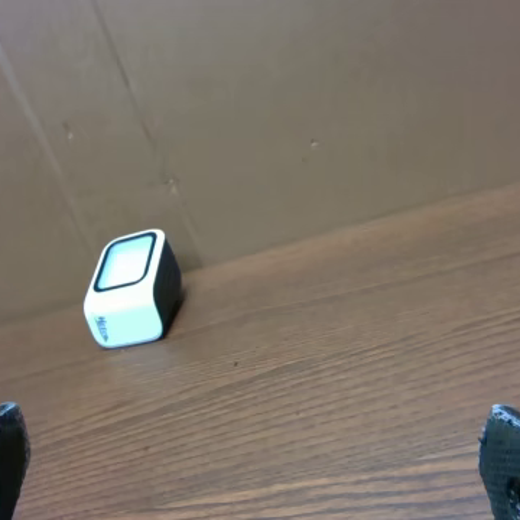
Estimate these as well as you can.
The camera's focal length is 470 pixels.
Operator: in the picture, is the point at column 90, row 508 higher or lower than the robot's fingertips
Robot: lower
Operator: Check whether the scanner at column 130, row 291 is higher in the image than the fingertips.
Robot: yes
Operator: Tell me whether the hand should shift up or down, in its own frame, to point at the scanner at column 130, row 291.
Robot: down
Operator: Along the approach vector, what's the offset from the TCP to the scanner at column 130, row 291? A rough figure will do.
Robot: 15 inches
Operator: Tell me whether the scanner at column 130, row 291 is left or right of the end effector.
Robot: left
